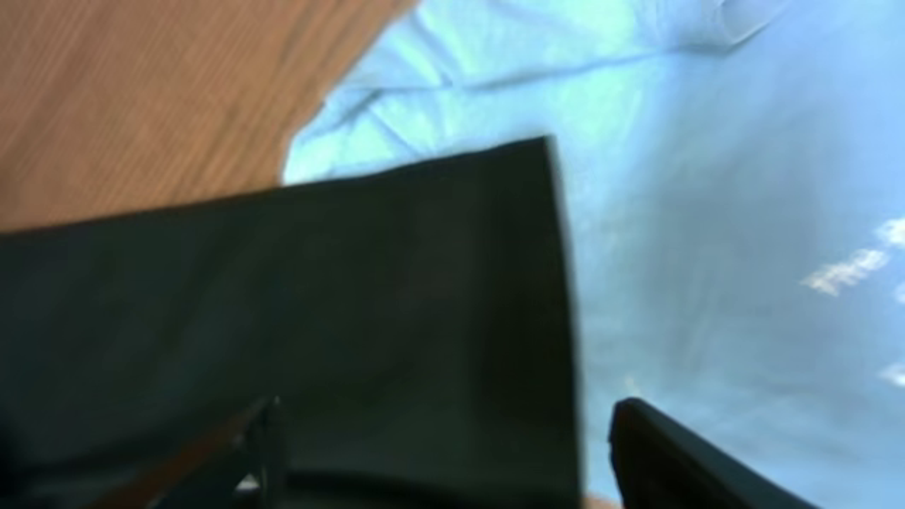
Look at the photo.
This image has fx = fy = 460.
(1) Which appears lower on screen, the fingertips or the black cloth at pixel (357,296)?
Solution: the fingertips
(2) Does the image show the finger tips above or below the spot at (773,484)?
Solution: above
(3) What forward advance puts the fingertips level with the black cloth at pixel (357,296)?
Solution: 11.4 cm
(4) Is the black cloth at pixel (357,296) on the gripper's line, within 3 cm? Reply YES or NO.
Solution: NO
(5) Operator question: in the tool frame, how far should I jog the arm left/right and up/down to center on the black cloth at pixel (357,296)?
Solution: left 4.3 cm, down 3.6 cm
